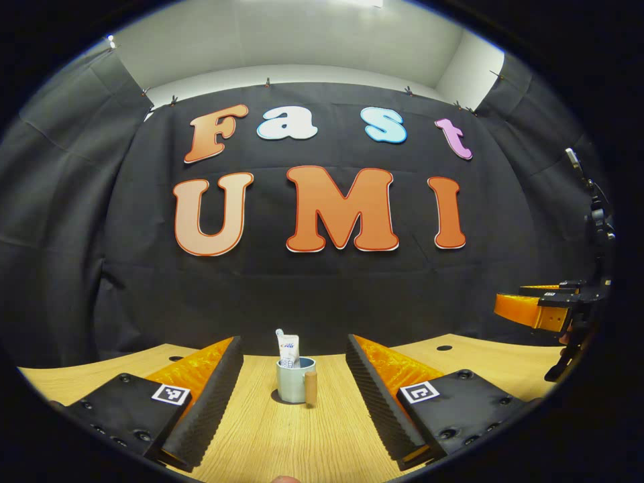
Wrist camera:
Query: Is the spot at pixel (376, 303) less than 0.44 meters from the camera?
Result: no
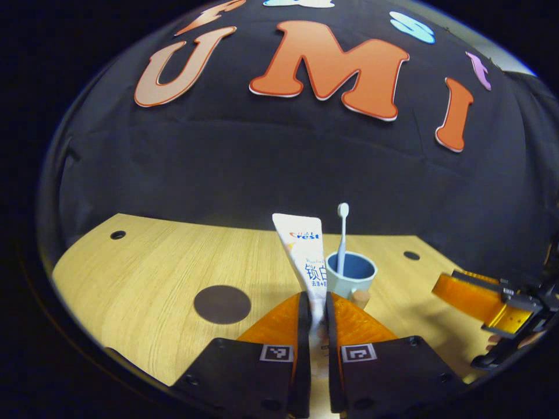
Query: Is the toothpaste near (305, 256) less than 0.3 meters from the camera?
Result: yes
